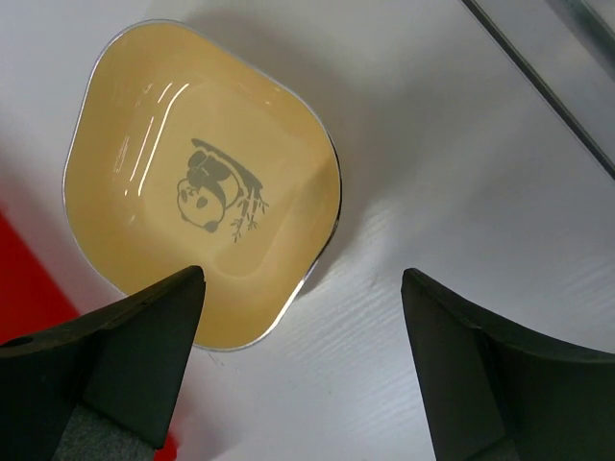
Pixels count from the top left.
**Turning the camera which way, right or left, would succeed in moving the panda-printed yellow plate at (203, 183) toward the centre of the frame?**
Left.

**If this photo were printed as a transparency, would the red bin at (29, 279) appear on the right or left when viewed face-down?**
Right.

